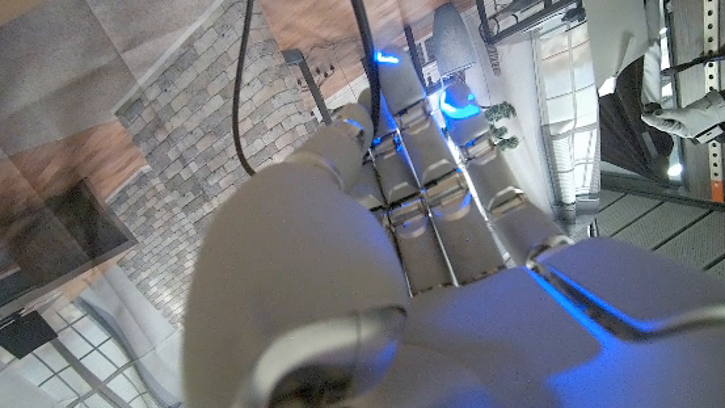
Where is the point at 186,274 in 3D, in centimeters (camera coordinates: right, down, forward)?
(-33.5, 12.5, 54.4)

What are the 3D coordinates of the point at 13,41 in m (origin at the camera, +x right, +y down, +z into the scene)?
(-0.493, -0.211, 0.411)

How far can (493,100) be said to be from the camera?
62.9 centimetres

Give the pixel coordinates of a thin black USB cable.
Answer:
(362,19)

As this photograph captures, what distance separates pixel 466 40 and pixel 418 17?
0.107 meters

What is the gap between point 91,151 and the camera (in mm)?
460

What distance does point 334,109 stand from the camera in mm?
557

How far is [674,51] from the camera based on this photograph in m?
1.314

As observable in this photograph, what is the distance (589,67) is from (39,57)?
95.4 centimetres

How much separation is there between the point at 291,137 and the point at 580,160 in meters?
0.653

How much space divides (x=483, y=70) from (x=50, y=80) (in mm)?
742

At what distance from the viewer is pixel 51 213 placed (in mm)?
468

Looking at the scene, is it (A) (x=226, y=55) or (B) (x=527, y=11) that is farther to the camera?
(B) (x=527, y=11)

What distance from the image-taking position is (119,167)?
47.4 centimetres

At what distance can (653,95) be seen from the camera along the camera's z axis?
57.64 inches

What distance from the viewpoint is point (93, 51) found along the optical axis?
438 millimetres

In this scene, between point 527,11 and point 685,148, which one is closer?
point 527,11
